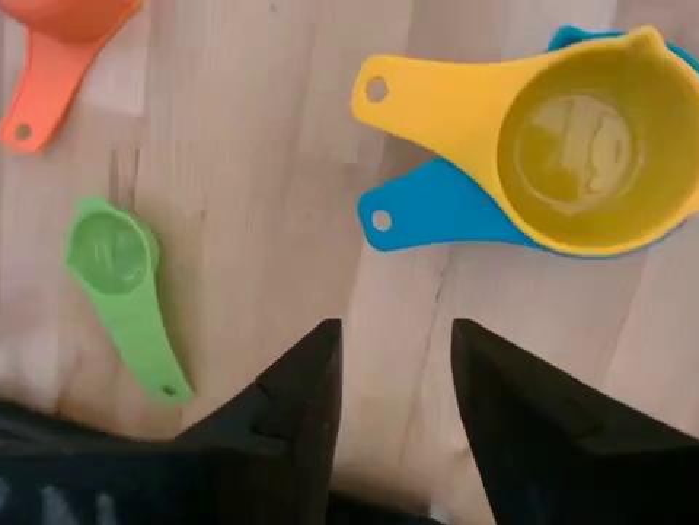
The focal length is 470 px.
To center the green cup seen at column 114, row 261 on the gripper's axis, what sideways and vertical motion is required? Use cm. 15 to the left and 3 down
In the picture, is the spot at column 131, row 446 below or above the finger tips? below
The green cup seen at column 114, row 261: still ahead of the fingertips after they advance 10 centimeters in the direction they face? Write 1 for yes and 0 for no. 1
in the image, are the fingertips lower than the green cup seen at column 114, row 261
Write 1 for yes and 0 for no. 1
